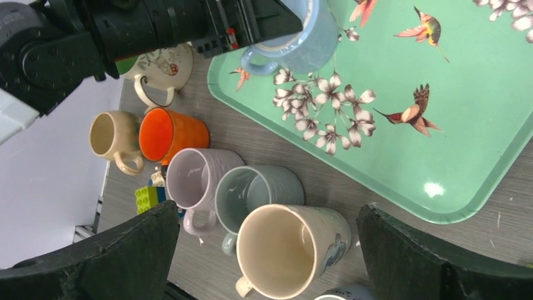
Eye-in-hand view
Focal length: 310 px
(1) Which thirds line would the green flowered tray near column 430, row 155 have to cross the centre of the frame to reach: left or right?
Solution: left
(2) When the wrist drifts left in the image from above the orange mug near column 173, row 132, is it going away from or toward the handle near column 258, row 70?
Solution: away from
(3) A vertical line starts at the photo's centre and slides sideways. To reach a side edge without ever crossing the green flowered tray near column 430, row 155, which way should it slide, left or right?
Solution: left
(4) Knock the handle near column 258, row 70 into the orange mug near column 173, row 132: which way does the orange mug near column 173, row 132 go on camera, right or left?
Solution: left
